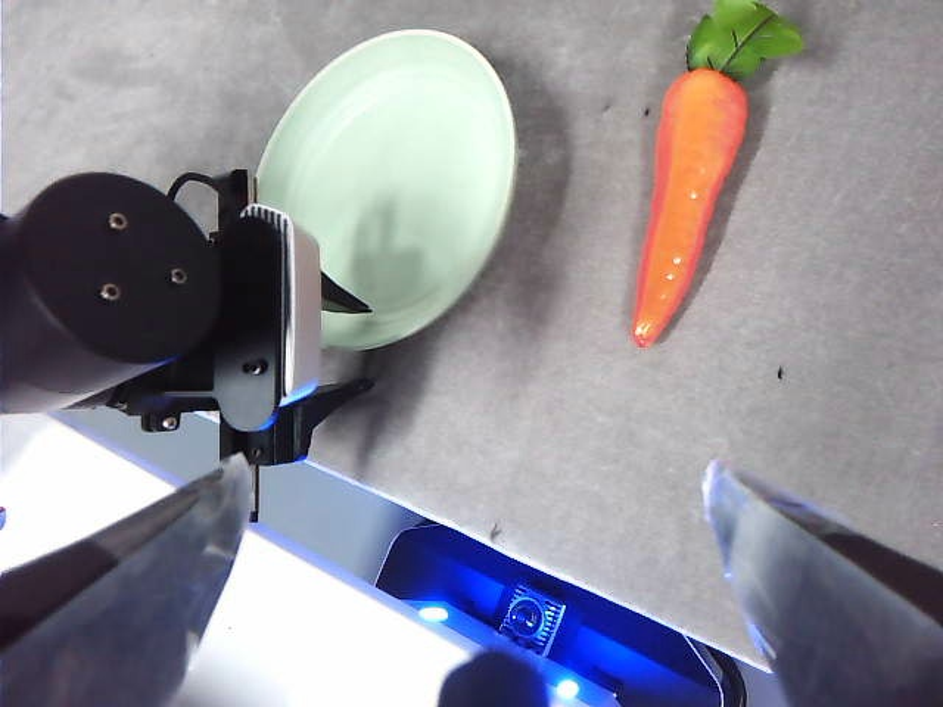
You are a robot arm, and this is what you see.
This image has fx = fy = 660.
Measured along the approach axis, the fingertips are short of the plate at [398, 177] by 32.9 centimeters.
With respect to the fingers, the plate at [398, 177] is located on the left.
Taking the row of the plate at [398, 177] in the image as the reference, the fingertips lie below it.
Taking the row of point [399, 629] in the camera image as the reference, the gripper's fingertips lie above it.
